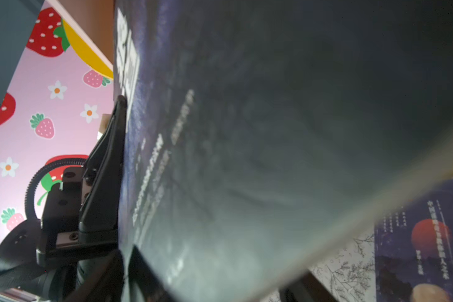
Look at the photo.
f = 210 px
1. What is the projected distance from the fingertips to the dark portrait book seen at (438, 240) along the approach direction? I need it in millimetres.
The dark portrait book seen at (438, 240): 79 mm.
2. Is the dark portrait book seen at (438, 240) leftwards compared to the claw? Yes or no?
no
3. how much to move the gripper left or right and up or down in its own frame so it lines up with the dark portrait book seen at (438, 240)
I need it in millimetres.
Go 237 mm to the right and 87 mm down.
